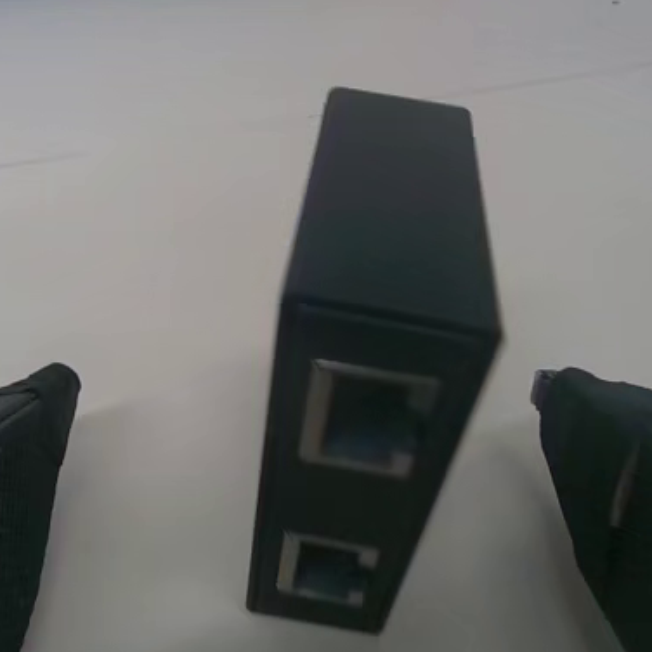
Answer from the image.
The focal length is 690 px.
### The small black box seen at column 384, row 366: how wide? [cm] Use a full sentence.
The width of the small black box seen at column 384, row 366 is 2.0 cm.

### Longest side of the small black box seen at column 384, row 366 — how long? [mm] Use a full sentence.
The overall length of the small black box seen at column 384, row 366 works out to 75 mm.

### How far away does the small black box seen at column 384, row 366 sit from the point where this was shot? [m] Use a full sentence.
From where the picture was taken, the small black box seen at column 384, row 366 is about 0.065 m away.

